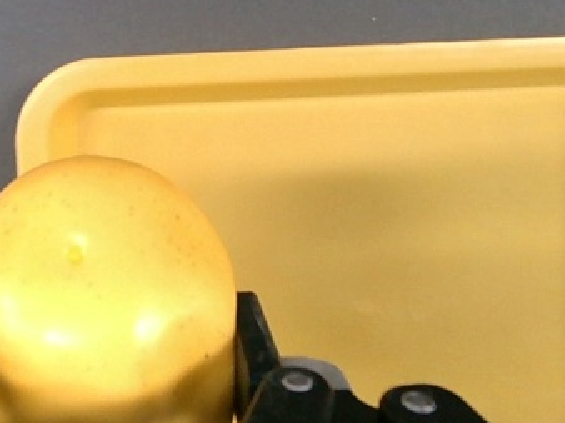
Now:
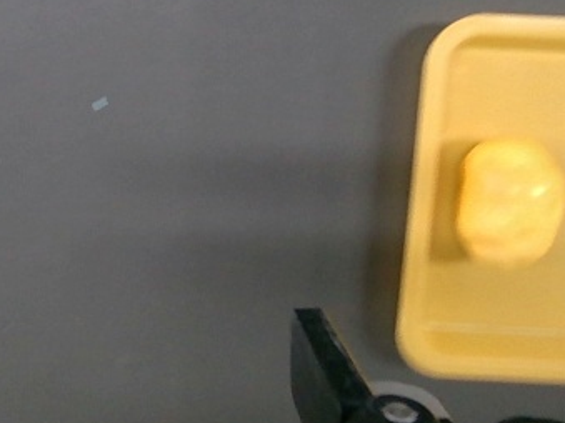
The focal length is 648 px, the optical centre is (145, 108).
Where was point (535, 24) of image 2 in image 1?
[169, 62]
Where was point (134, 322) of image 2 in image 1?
out of view
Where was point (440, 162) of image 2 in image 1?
hidden
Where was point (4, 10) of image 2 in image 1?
out of view
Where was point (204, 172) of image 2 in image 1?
out of view
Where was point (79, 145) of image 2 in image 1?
out of view
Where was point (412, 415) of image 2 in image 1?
on the gripper
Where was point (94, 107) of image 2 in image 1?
out of view
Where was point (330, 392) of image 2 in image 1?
on the gripper
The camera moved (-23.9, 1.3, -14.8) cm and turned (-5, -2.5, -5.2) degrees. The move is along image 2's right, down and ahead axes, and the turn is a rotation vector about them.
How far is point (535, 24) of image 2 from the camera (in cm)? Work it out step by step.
In image 1: (169, 62)
Lens distortion: small
Without the rotation = (169, 62) rotated by (5, 2.5, 5.2) degrees = (204, 8)
Shift in x = 204 − 535 = -331 px
Pixels from centre = 204 − 145 = 59 px
Depth = (focal length × move right − pixels from centre × move ahead) / shift = (648 × (-23.9) − 59 × (-14.8)) / (-331) = (-15487.2 − (-873.2)) / (-331) = -14614 / (-331) = 44.2 cm
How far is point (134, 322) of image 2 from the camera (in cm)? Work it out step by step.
In image 1: out of view, so can't triangulate
Estimated depth ≈ 50.2 cm
